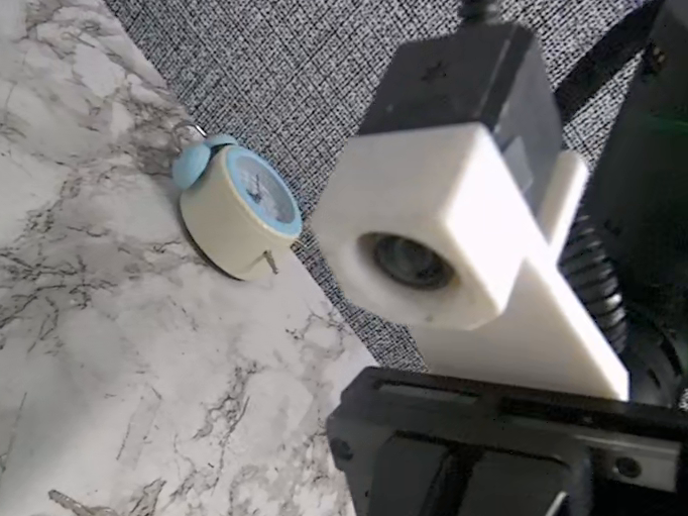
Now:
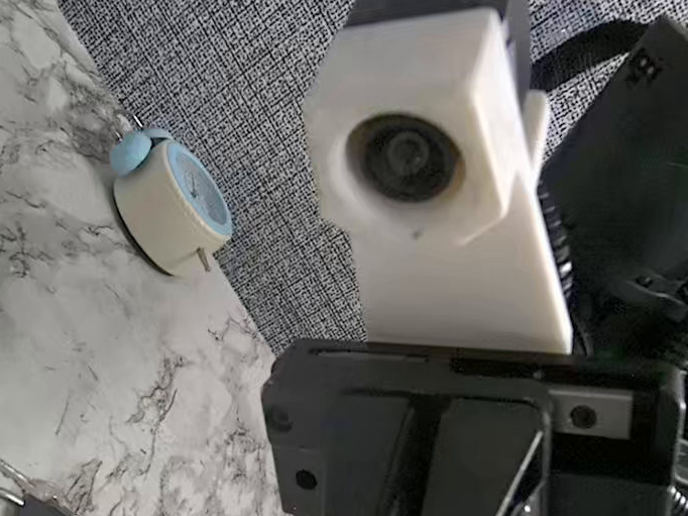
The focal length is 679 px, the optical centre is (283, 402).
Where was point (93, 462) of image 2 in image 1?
[156, 483]
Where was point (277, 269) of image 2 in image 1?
hidden
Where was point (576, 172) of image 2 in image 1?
moved
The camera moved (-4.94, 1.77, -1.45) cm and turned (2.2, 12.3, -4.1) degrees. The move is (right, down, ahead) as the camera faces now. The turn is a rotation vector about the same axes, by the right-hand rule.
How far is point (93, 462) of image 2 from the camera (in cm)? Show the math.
In image 1: (156, 483)
Lens distortion: small
Corrected for the turn = (156, 483) rotated by (-2.2, -12.3, 4.1) degrees = (-12, 501)
Parallax in x = -12 − 93 = -105 px
Pixels from centre = -12 − 283 = -295 px
Depth = (focal length × move right − pixels from centre × move ahead) ÷ parallax = (679 × (-4.94) − (-295) × (-1.45)) ÷ (-105) = (-3354.26 − 427.75) ÷ (-105) = -3782.01 ÷ (-105) = 36.0 cm
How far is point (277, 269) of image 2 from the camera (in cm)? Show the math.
In image 1: hidden, so can't triangulate
Estimated depth ≈ 68.6 cm
